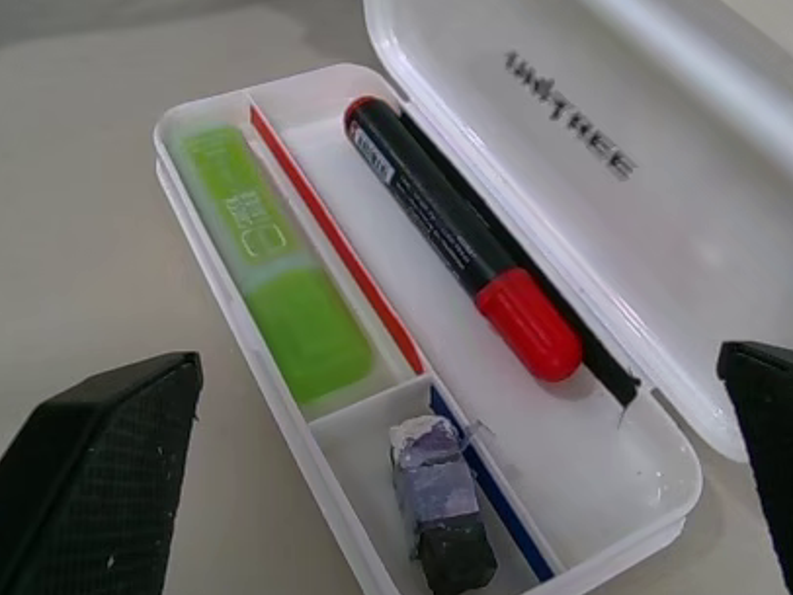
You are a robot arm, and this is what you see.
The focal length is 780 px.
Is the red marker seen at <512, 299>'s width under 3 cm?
Yes.
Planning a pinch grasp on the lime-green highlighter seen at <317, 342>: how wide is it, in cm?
2.6 cm.
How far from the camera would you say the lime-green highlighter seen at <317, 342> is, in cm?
22.3 cm.
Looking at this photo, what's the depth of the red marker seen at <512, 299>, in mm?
224 mm.
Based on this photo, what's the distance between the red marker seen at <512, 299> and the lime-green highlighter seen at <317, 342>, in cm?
5.8 cm.
